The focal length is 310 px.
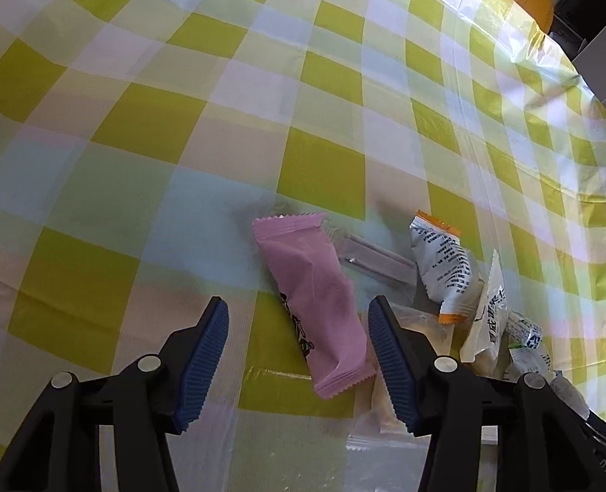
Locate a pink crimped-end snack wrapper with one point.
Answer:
(316, 308)

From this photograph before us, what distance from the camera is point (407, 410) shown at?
0.235ft

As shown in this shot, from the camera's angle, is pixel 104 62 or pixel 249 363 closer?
pixel 249 363

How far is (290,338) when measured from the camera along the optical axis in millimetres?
143

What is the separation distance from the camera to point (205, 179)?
0.158m

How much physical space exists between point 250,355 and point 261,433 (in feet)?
0.121

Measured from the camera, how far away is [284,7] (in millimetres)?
256

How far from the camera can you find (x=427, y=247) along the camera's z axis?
16.7 cm

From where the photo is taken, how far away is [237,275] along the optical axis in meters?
0.145

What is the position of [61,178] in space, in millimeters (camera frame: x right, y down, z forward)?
(-127, -33, 126)

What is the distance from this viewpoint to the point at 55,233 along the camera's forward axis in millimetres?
116

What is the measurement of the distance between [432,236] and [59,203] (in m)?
0.201

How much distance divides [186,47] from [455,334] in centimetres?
26.9

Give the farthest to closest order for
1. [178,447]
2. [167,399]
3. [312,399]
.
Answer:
[312,399] → [178,447] → [167,399]

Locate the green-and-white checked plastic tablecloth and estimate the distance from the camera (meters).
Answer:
(197, 102), 0.177 meters

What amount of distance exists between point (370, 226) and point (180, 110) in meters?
0.138

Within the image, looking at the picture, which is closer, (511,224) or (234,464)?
(234,464)

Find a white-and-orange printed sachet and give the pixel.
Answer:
(443,272)

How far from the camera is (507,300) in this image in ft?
0.702

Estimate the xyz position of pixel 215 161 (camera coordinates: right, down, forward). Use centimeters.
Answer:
(-4.8, -4.7, 16.5)
